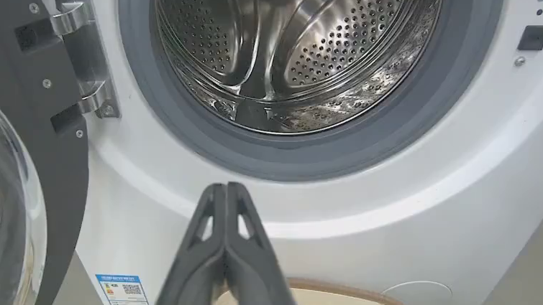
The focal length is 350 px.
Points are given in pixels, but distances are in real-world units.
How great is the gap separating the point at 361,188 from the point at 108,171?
0.981 ft

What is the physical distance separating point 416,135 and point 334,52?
140 millimetres

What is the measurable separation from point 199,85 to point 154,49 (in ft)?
0.369

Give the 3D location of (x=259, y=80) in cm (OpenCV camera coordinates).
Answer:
(-1.7, -9.3, 46.4)

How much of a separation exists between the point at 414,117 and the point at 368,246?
0.180 meters

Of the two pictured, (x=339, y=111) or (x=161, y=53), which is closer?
(x=161, y=53)

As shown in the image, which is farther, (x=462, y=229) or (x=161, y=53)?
(x=462, y=229)

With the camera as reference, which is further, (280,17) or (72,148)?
(280,17)

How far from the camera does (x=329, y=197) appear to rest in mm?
440

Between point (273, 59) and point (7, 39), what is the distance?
11.44 inches

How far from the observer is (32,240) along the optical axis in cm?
22.0

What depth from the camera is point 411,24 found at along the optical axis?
39.9cm

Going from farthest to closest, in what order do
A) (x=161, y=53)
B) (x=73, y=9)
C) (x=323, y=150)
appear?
1. (x=323, y=150)
2. (x=161, y=53)
3. (x=73, y=9)

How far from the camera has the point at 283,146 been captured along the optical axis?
0.466m

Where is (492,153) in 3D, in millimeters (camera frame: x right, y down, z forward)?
(232, 1, 392)

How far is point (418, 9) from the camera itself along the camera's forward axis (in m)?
0.387

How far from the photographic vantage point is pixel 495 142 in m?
0.390

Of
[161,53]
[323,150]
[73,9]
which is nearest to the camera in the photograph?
[73,9]

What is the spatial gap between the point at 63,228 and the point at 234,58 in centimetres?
27.5

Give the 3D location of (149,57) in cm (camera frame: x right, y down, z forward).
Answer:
(-11.9, -9.3, 33.5)

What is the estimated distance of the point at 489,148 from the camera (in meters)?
0.393

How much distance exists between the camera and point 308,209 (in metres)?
0.451

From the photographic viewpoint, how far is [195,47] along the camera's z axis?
422mm
